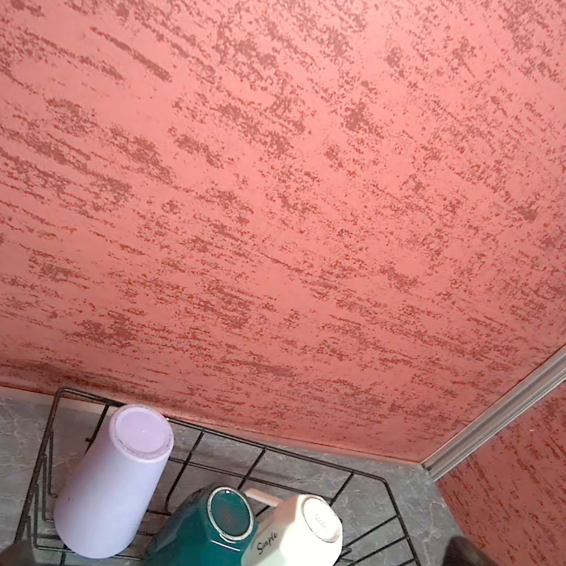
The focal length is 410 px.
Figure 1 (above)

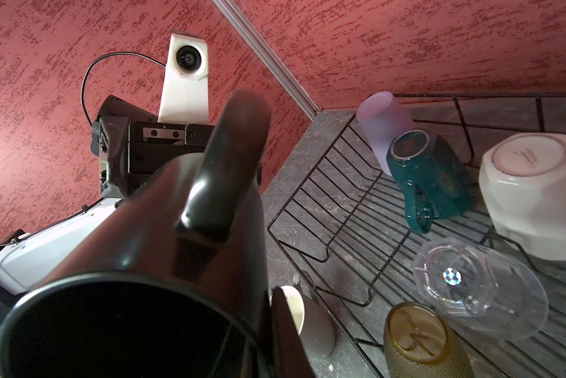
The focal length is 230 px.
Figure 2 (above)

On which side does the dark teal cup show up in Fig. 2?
Right.
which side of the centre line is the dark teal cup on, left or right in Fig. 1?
Left.
